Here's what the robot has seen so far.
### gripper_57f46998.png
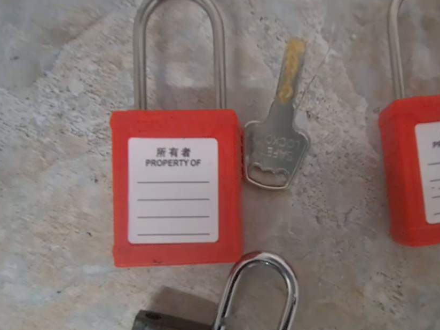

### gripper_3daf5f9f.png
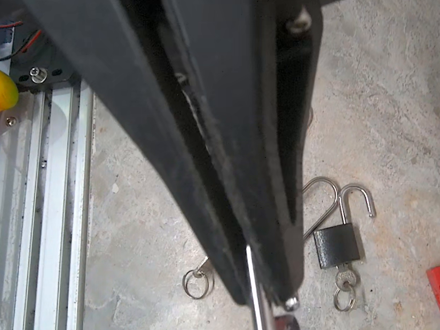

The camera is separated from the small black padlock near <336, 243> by 10 inches.
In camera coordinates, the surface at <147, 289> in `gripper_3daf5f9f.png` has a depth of 13 inches.
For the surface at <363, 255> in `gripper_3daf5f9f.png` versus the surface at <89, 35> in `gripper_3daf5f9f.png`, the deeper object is the surface at <363, 255> in `gripper_3daf5f9f.png`.
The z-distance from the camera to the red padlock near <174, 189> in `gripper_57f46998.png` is 5 inches.
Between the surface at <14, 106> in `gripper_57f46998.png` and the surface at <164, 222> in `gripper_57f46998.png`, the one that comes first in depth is the surface at <164, 222> in `gripper_57f46998.png`.
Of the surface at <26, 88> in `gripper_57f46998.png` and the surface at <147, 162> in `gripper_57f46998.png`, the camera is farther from the surface at <26, 88> in `gripper_57f46998.png`.
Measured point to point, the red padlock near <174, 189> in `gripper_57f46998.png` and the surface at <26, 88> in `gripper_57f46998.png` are 3 inches apart.
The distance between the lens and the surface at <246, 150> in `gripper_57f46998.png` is 5 inches.
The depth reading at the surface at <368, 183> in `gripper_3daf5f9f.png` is 11 inches.
